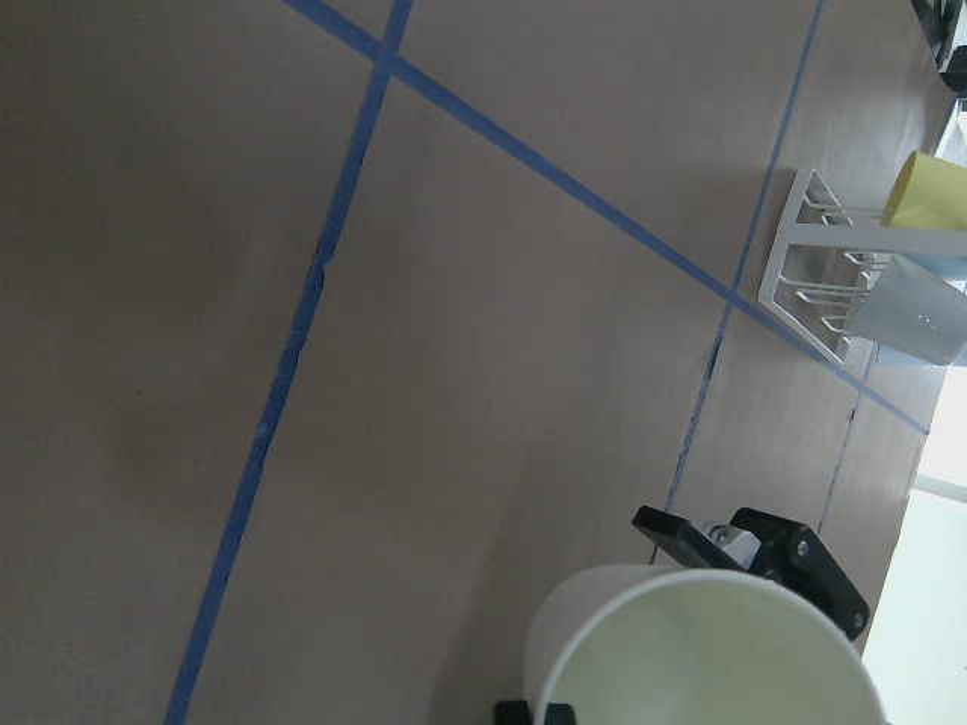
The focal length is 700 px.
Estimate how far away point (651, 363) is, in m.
0.543
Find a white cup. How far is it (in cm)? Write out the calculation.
Pixel: (656, 650)
Edges: (526, 644), (849, 644)
Apparent span = 849 - 526 = 323 px
Actual span ~ 10.2 cm
Distance from the camera = focal length * actual span / apparent span = 700 * 10.2 / 323 = 22.1 cm
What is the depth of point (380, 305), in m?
0.356
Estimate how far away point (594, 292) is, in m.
0.476
